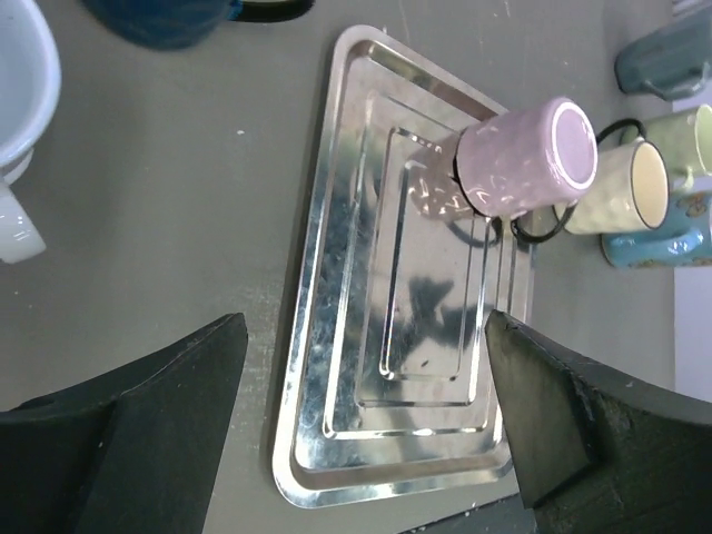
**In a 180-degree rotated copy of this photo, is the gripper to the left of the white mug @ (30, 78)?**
yes

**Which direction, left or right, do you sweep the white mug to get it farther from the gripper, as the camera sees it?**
left

